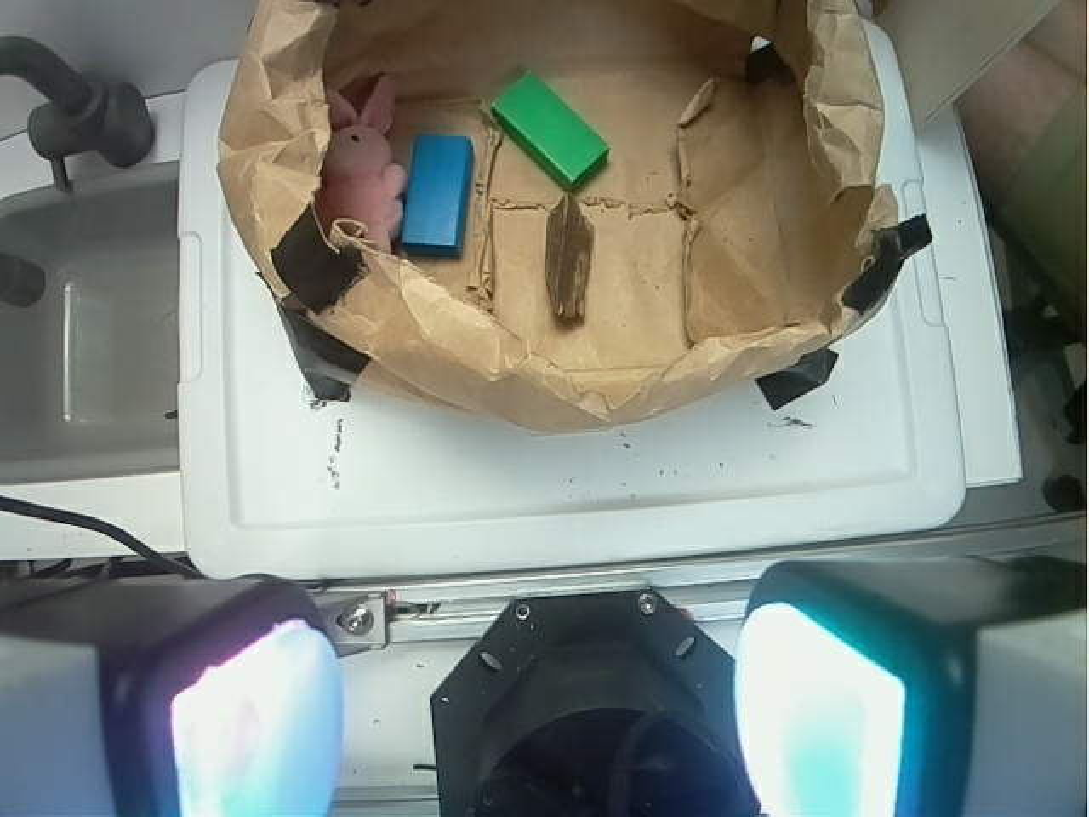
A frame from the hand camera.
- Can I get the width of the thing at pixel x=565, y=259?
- The thing at pixel x=565, y=259: about 2.4 cm.
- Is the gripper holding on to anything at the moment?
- No, the gripper isn't holding or touching anything.
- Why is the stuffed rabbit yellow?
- It's not yellow; it's pink.
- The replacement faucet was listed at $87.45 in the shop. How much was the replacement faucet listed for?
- $87.45
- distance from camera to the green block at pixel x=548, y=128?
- The depth is 29.2 cm.
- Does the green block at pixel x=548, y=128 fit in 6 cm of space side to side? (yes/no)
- yes
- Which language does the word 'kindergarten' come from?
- German
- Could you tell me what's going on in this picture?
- A robot gripper faces an open brown paper container holding a pink toy rabbit, a blue block, a green block and a dark brown piece, set on a white plastic surface beside a grey sink.
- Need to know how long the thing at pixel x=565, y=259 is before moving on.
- 7.0 cm.
